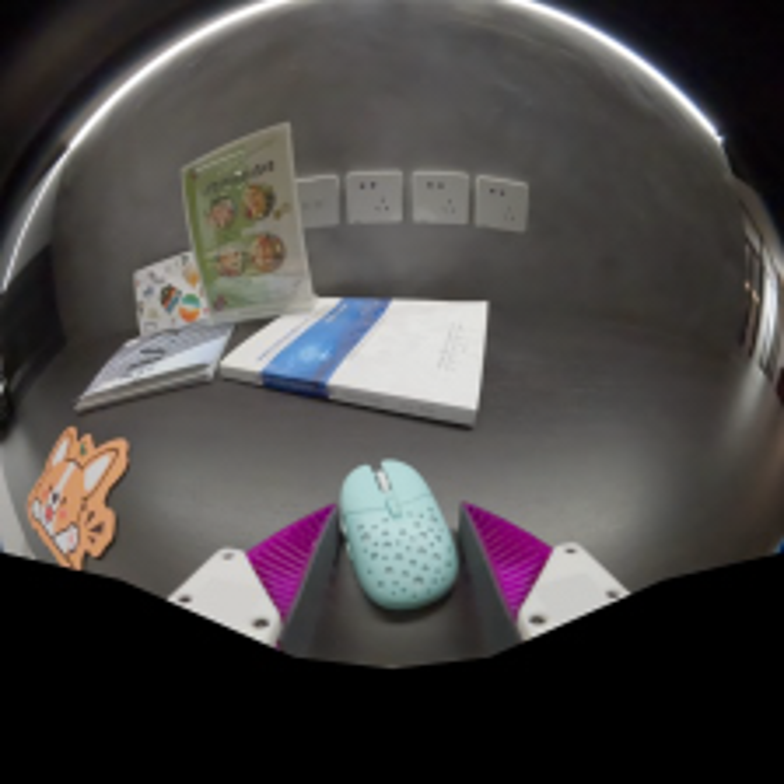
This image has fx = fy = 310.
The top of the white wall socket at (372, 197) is 9 in above the table.
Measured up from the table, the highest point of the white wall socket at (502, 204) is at 9 in.
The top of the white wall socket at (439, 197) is 9 in above the table.
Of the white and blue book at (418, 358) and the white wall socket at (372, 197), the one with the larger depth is the white wall socket.
